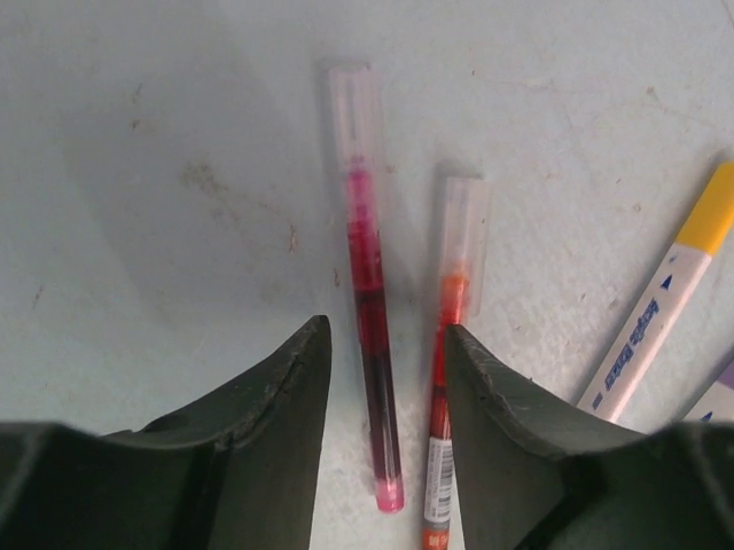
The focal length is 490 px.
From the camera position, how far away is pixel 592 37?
0.15m

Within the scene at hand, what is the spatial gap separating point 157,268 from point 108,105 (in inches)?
1.98

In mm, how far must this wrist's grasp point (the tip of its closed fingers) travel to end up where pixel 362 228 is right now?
33

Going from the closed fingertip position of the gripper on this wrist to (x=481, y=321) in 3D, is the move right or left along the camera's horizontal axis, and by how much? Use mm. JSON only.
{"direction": "right", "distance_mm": 33}

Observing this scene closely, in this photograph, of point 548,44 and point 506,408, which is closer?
point 506,408

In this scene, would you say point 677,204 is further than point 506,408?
Yes

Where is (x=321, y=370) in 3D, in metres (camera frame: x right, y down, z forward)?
(-0.012, 0.025, 0.132)

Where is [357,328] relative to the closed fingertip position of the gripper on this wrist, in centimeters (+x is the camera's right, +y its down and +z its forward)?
(-0.8, -0.1, 1.2)

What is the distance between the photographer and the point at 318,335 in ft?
0.45

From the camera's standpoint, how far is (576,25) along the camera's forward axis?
0.491 feet

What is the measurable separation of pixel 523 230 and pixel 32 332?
16.0cm

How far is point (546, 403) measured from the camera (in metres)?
0.09

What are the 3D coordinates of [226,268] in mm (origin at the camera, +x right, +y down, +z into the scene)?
(-44, -2, 158)

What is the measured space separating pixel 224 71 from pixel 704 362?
0.613 feet

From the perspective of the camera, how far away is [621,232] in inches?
6.27

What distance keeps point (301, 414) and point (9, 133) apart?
126 millimetres

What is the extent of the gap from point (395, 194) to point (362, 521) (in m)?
0.11

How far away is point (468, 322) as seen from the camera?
162mm

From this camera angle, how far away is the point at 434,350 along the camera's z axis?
0.532 feet

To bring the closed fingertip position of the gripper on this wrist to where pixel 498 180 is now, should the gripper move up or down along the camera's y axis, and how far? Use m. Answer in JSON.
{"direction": "up", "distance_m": 0.049}

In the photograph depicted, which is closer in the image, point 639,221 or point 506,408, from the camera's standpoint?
point 506,408

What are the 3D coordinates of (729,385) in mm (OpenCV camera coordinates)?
(124, 38, 161)

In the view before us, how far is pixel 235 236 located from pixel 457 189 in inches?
2.77

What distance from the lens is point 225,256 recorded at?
15.7 centimetres

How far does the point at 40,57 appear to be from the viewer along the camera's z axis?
0.15 m
